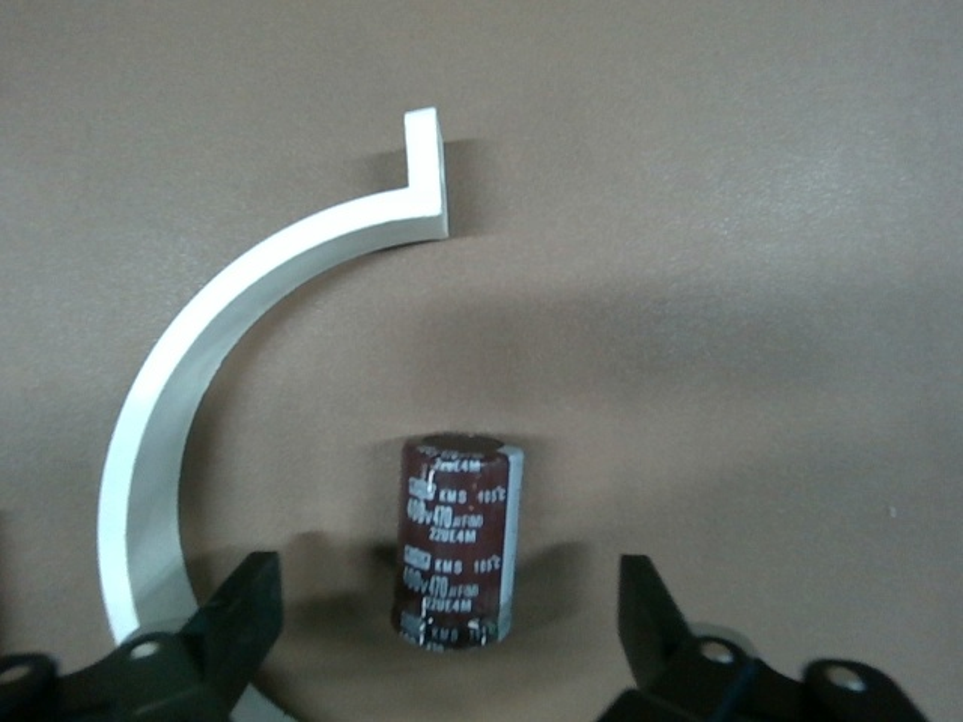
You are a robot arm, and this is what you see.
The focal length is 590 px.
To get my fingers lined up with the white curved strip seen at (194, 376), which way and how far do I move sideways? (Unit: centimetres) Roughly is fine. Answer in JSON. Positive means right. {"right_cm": -6}
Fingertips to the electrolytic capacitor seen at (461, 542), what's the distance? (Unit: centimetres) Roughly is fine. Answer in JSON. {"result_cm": 4}
